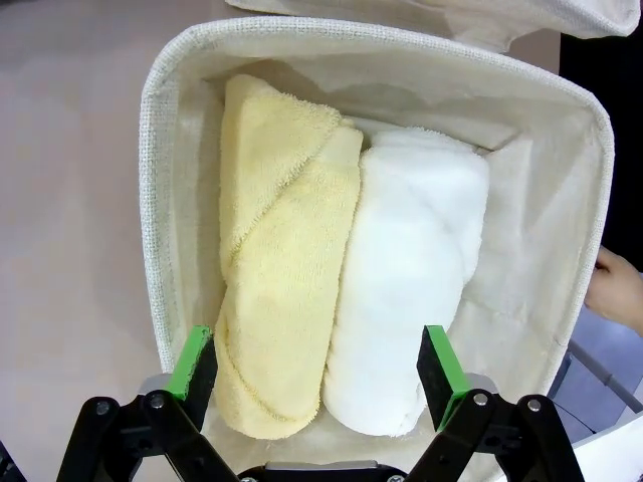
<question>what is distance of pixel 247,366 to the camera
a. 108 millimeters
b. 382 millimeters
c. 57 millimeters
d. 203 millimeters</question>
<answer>d. 203 millimeters</answer>
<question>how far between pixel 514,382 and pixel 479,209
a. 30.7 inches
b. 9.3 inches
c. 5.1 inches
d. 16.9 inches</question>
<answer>c. 5.1 inches</answer>
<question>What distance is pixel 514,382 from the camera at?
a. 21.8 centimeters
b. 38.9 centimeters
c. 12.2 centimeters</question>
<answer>a. 21.8 centimeters</answer>
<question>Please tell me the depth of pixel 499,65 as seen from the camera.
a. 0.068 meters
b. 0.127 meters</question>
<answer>b. 0.127 meters</answer>
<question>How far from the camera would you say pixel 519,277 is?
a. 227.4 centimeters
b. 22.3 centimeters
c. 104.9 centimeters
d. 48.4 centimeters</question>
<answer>b. 22.3 centimeters</answer>
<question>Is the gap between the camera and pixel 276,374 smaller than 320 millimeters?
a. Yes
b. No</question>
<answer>a. Yes</answer>
